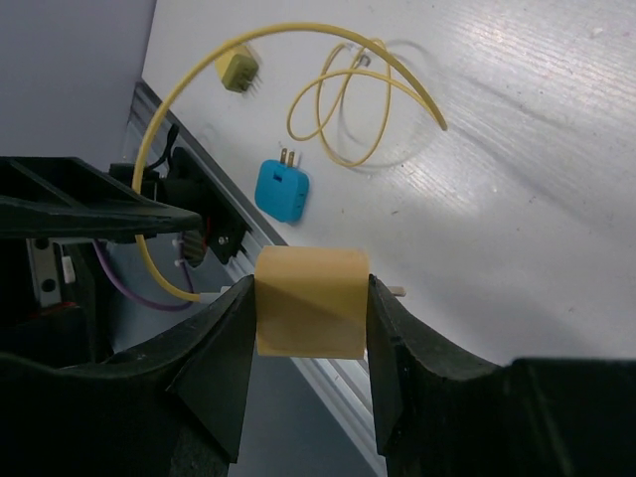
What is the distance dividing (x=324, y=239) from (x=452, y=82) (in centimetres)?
18.4

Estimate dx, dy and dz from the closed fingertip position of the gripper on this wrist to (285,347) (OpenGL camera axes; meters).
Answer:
(-0.010, -0.024, -0.001)

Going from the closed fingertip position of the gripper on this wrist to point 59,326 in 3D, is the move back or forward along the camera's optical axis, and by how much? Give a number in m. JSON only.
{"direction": "forward", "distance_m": 0.025}

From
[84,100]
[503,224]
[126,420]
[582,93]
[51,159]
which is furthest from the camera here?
[84,100]

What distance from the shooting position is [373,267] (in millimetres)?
352

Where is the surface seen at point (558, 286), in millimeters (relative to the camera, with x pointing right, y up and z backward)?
(151, -32, -251)

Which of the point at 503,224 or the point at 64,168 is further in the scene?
the point at 503,224

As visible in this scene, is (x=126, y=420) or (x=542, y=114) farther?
(x=542, y=114)

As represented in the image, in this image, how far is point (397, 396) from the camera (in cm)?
7.9

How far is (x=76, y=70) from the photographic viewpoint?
23.90 inches

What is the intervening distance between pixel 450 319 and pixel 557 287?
8.1 cm

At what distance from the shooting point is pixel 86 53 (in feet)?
1.979

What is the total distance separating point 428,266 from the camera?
31.4 centimetres

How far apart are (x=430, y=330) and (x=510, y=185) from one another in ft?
0.692

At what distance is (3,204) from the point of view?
0.123 m

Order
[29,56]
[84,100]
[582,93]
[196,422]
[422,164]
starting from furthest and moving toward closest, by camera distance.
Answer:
[84,100], [29,56], [422,164], [582,93], [196,422]

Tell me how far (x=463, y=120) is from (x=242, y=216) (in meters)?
0.289

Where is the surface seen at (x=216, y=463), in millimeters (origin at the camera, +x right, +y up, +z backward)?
(-26, -53, -91)

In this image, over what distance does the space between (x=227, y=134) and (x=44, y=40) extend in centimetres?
32.8

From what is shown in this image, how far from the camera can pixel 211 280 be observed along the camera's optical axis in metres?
0.550

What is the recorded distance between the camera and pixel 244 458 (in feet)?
1.694

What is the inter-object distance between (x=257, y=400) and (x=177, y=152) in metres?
0.364

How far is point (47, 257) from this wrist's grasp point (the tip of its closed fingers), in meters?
0.124

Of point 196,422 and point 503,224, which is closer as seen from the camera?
point 196,422

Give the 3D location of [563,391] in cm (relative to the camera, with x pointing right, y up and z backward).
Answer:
(2.0, -1.3, -3.2)

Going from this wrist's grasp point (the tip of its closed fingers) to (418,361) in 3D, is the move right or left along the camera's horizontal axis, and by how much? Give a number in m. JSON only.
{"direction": "right", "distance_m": 0.022}

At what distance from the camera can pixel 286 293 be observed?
14.2cm
